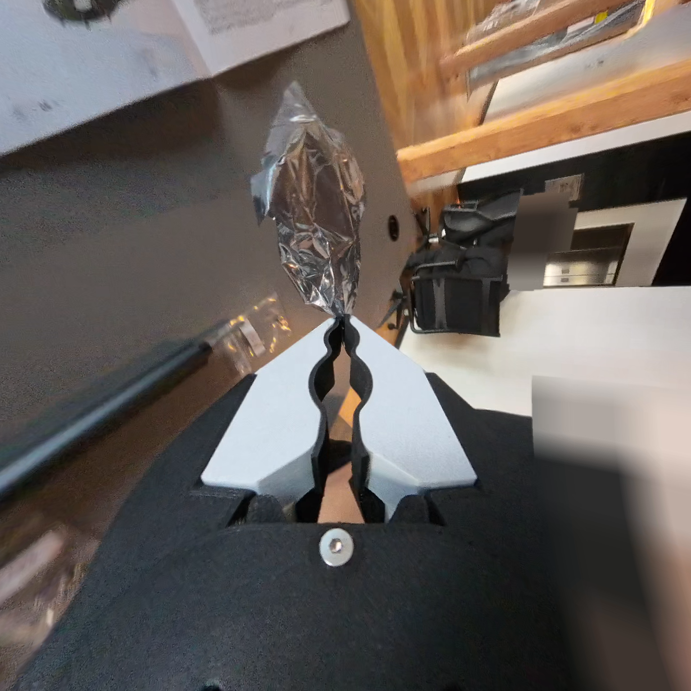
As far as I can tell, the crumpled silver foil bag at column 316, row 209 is 12.1 cm from the camera.
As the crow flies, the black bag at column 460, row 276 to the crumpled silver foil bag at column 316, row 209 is 194.0 cm.
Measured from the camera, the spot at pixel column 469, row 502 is 6.0 cm away.
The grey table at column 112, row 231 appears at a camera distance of 14.8 cm.
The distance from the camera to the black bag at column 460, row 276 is 186.8 cm.
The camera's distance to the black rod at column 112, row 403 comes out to 14.3 cm.
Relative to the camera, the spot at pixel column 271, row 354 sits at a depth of 24.0 cm.
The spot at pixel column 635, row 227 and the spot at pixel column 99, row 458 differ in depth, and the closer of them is the spot at pixel column 99, row 458.
